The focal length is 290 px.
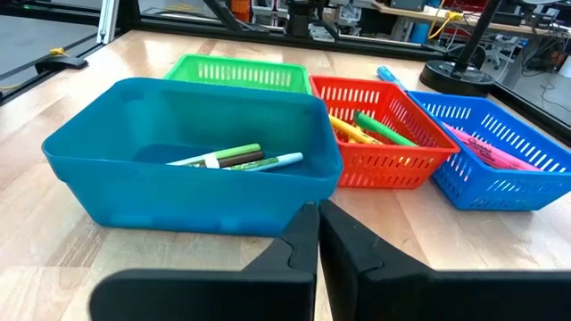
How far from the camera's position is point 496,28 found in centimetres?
208.8

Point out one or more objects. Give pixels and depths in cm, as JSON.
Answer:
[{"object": "teal bin", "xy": [178, 152], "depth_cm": 28.4}]

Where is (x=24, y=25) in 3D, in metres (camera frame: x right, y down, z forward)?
(-0.540, -0.286, 0.598)

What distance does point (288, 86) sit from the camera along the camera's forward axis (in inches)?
14.51

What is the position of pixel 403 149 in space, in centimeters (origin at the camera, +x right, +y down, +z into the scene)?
(9.6, -1.2, 23.9)

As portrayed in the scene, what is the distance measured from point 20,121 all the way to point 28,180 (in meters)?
0.109

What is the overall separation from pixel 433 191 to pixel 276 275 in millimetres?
292

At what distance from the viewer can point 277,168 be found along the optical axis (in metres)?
0.279

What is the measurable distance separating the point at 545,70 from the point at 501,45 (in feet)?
2.652

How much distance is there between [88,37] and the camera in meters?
0.526

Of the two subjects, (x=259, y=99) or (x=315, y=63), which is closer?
(x=259, y=99)

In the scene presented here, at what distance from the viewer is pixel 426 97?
35.1cm

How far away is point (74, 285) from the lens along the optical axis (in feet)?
0.561

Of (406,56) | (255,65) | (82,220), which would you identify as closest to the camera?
(82,220)

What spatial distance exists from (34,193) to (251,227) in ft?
0.569

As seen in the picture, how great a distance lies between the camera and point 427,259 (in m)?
0.220

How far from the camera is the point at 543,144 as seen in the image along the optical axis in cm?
28.4

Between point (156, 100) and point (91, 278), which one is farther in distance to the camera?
point (156, 100)
